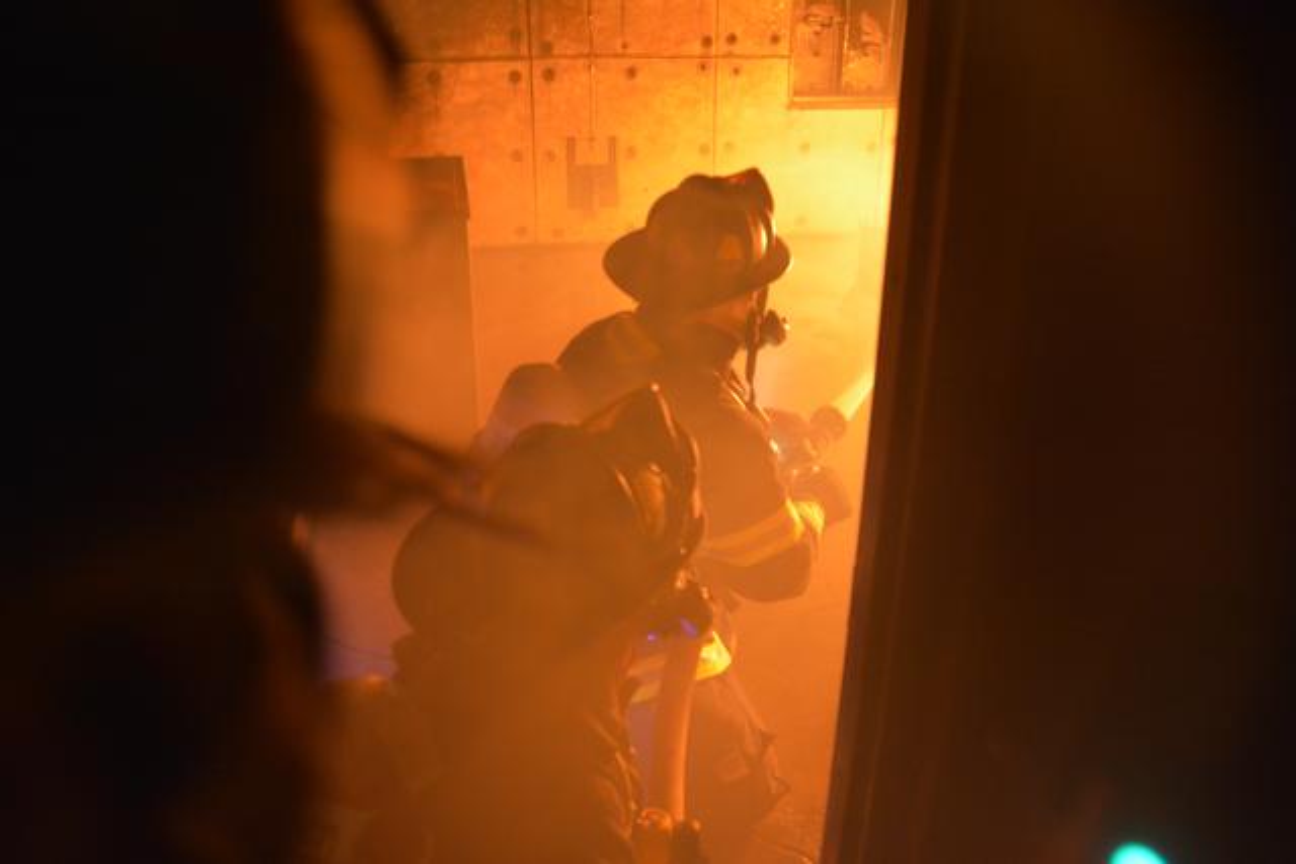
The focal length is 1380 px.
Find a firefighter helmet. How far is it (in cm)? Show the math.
Location: (701, 243)
Endpoints: (612, 280), (772, 215)
Span in pixels = √((772 − 612)² + (280 − 215)²) = 173 px
Physical span ≈ 33.0 cm
Depth = focal length × physical span / span in pixels = 1380 × 33.0 / 173 = 263.2 cm
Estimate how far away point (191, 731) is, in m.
1.488
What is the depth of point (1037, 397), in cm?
159.2
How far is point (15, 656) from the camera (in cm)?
144.2
